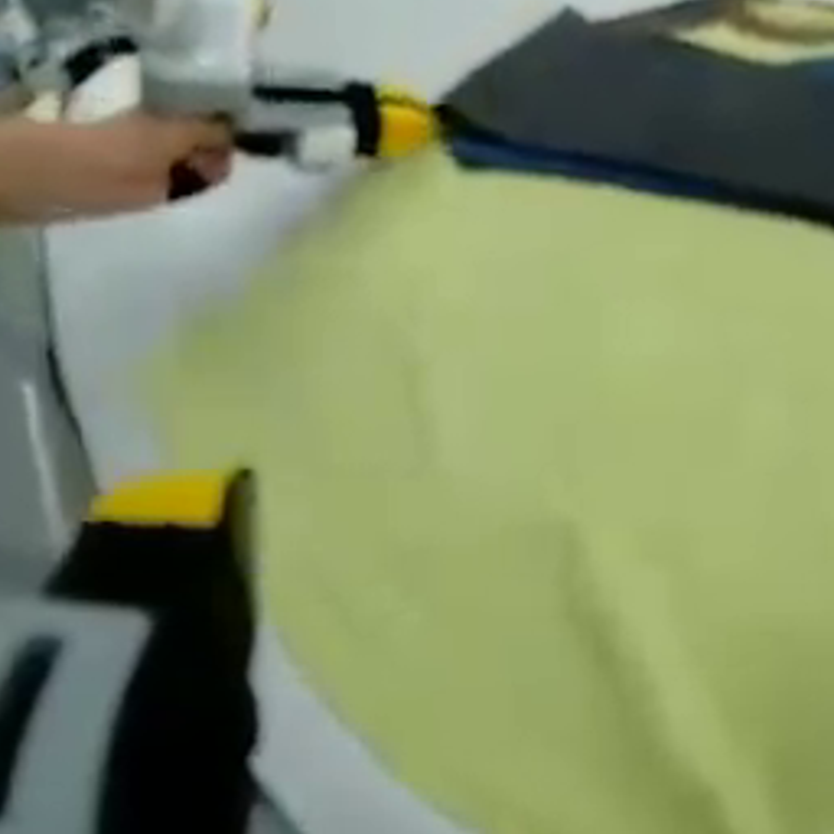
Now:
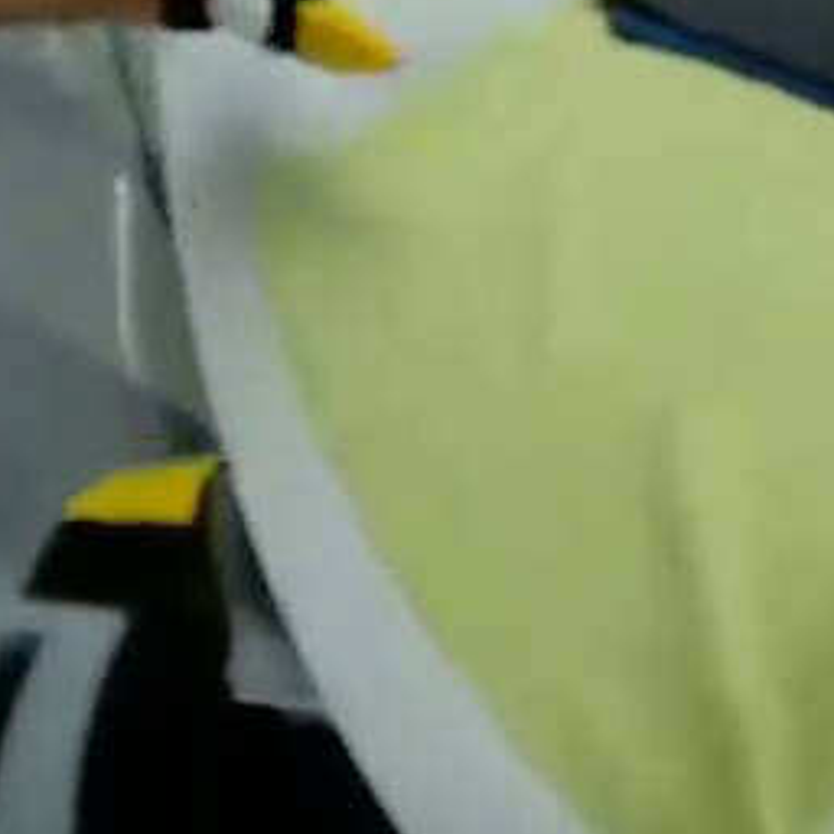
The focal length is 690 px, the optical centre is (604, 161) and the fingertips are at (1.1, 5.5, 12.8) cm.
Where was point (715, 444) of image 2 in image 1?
[619, 544]
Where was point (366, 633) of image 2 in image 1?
[314, 761]
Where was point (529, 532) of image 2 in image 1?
[462, 658]
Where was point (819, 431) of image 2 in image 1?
[715, 514]
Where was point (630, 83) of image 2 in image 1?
[477, 210]
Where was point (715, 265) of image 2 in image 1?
[584, 373]
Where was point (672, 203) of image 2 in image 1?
[534, 322]
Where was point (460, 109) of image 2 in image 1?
[320, 266]
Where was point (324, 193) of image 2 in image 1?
[204, 370]
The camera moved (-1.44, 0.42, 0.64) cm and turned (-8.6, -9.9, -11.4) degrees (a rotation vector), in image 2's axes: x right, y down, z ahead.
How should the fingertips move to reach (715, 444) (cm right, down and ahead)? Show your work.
Same point in image 1: (619, 544)
Lens distortion: too large to triangulate
Estimated depth: about 17.4 cm
Right of the camera: about 3.0 cm
Down from the camera: about 7.7 cm
Offset = (right, down, depth) - fingertips = (3.0, 7.7, 17.4) - (1.1, 5.5, 12.8) = (1.9, 2.2, 4.6) cm
Would closing now pinch that exact spot? no
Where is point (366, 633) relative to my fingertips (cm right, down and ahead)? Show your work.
Same point in image 1: (314, 761)
Lens distortion: too large to triangulate
Estimated depth: about 15.4 cm
Right of the camera: about -6.8 cm
Down from the camera: about 13.5 cm
Offset = (right, down, depth) - fingertips = (-6.8, 13.5, 15.4) - (1.1, 5.5, 12.8) = (-7.9, 8.0, 2.6) cm
Would closing now pinch that exact spot? no
